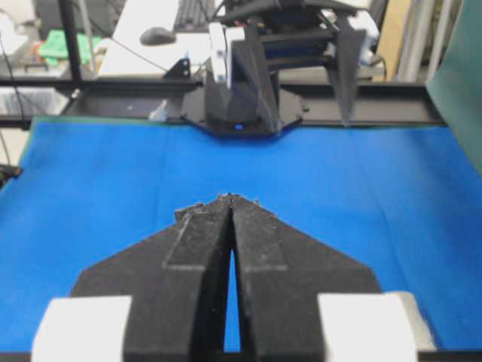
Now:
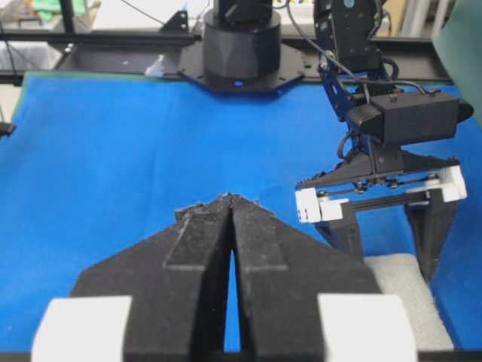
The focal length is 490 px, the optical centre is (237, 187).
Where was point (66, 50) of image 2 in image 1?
[73, 95]
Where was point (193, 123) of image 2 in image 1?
[194, 164]
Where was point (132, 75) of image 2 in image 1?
[136, 120]
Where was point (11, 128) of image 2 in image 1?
[18, 171]
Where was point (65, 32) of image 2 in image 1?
[72, 79]
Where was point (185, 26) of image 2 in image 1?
[187, 73]
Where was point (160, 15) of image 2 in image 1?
[164, 63]
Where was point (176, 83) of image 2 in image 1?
[178, 126]
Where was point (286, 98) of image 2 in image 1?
[286, 140]
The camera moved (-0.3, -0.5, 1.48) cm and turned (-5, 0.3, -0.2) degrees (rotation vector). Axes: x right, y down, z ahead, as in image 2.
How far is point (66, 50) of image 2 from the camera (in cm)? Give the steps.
Same point in image 1: (73, 95)
Lens distortion: small
Without the rotation = (73, 95) rotated by (5, -0.3, 0.2) degrees = (67, 49)
Parallax in x = 67 - 66 = 1 px, too small to triangulate
Depth by eye ≈ 88.7 cm
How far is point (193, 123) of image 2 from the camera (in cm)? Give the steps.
Same point in image 1: (194, 164)
Lens distortion: small
Without the rotation = (194, 164) rotated by (5, -0.3, 0.2) degrees = (191, 121)
Parallax in x = 191 - 193 = -2 px, too small to triangulate
Depth by eye ≈ 69.4 cm
